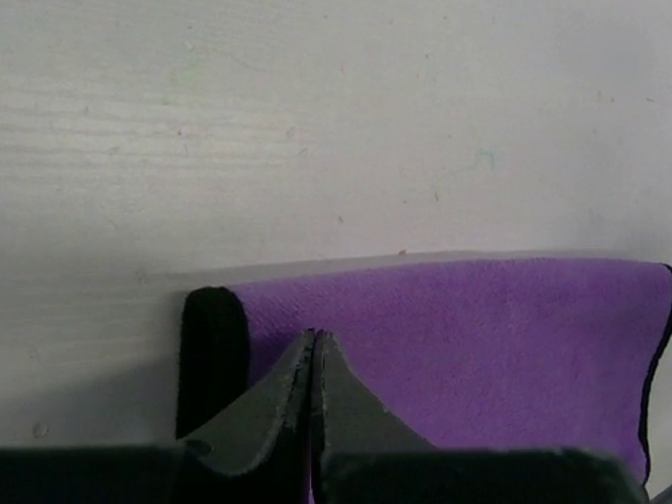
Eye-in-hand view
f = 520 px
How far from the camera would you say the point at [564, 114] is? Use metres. 0.271m
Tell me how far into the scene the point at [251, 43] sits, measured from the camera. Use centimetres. 16.7cm
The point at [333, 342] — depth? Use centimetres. 13.3cm
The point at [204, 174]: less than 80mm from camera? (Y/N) N
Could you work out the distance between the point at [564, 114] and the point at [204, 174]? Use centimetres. 20.1cm
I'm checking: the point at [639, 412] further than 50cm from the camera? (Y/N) N
